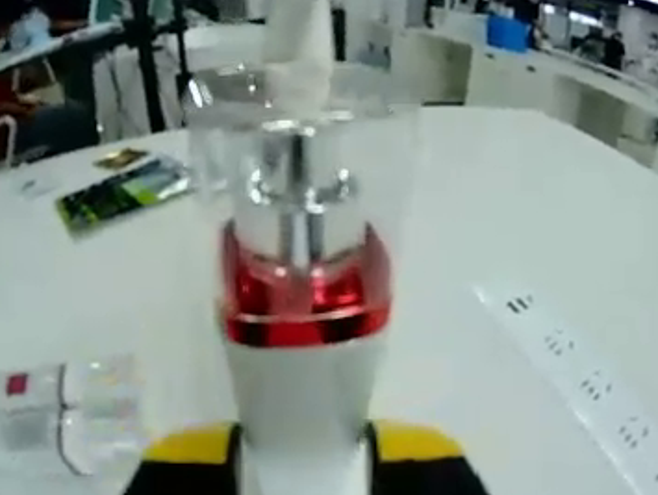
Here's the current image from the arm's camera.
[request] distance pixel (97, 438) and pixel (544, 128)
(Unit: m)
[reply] 0.797
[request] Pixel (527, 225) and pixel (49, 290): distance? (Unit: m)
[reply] 0.428
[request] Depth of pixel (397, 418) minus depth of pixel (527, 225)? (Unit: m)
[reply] -0.162
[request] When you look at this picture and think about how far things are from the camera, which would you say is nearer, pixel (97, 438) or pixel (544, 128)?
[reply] pixel (97, 438)
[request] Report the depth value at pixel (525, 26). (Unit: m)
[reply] 2.240
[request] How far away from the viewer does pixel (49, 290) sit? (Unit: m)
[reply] 0.246
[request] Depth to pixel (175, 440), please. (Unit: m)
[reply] 0.089
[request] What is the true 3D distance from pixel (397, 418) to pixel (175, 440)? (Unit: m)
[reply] 0.126
